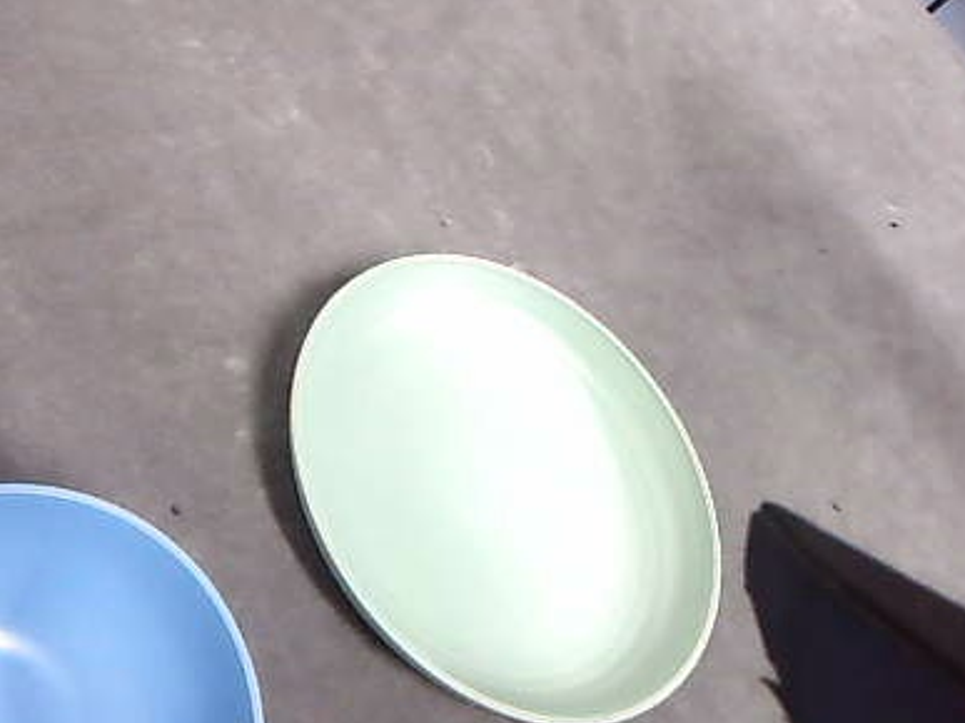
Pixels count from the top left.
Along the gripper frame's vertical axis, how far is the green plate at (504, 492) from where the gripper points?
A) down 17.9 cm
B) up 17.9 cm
A
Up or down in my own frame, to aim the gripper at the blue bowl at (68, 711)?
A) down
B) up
A
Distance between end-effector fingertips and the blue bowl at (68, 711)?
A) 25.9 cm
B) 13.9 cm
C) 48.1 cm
A
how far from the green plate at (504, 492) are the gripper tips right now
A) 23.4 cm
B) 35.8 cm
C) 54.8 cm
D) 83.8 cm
B
